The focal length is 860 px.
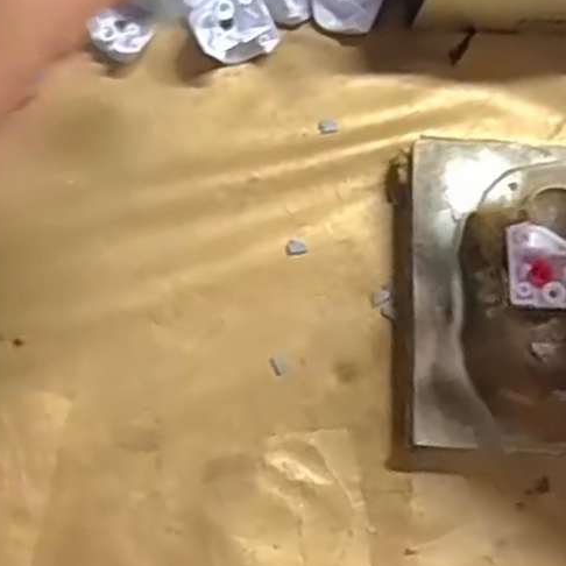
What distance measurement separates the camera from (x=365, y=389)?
1.112 ft

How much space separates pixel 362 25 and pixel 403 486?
0.187m

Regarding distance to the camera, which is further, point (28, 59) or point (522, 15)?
point (522, 15)

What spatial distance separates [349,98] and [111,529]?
7.75 inches

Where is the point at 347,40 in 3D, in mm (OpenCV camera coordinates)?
(28, -105, 365)

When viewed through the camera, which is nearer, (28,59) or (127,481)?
(28,59)

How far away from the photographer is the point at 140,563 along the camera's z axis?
0.327m

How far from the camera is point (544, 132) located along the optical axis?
361 millimetres

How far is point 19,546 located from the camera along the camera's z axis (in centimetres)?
32.6

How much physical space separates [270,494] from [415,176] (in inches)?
5.23

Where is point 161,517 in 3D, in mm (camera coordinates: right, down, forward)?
(-46, 88, 330)

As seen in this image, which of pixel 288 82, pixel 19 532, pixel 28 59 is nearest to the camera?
pixel 28 59

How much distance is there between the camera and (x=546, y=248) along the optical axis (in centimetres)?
32.4

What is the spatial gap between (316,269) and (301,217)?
0.074ft

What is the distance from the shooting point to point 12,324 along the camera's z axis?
1.110 feet

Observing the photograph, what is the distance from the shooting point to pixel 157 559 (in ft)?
1.074

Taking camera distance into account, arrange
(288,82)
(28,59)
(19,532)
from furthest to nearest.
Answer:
(288,82) → (19,532) → (28,59)

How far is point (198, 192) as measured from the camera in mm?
351

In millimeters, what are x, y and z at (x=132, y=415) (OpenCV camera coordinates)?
(-59, 51, 336)

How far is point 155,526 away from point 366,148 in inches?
6.73

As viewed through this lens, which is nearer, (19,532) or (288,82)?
(19,532)

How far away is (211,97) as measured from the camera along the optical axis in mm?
357

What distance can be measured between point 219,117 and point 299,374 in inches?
4.38
